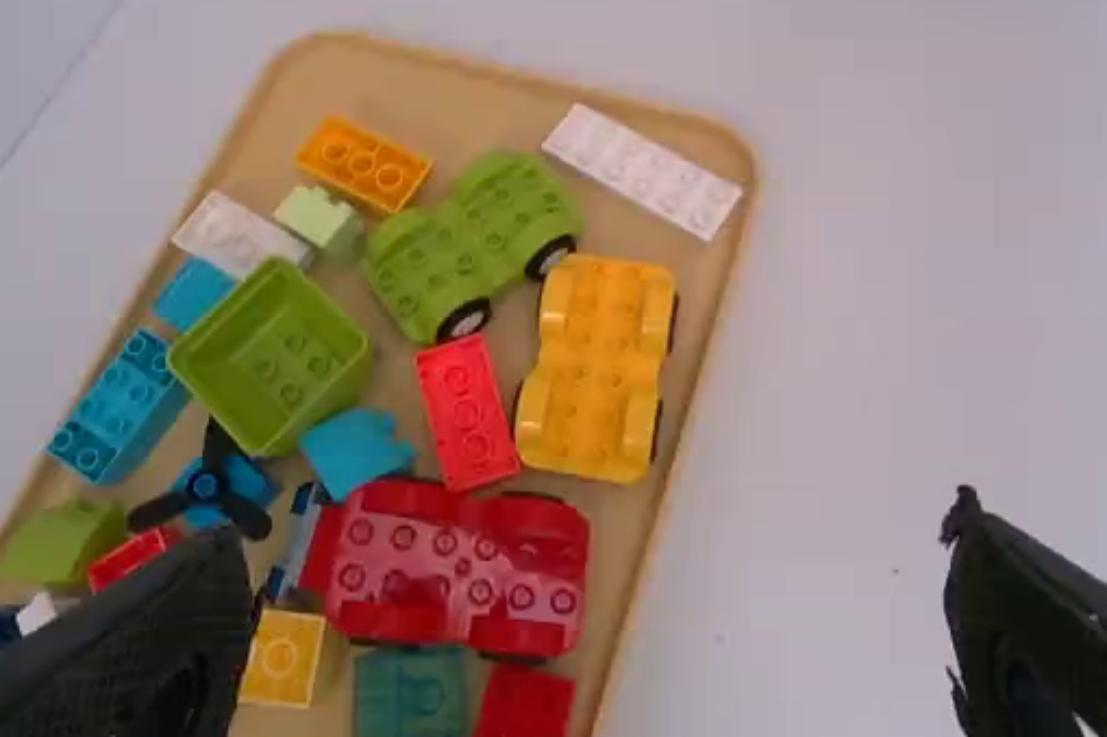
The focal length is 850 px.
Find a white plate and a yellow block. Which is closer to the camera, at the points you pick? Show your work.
White plate: at (642, 175), depth ≈ 40.7 cm
Yellow block: at (283, 661), depth ≈ 31.8 cm
Compare the depths: 31.8 < 40.7
Answer: yellow block
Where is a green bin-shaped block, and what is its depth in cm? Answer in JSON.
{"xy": [275, 359], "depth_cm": 36.6}
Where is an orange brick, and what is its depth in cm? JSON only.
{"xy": [364, 166], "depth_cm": 40.9}
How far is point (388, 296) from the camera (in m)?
0.38
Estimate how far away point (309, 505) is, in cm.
34.4
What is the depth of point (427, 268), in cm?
37.8
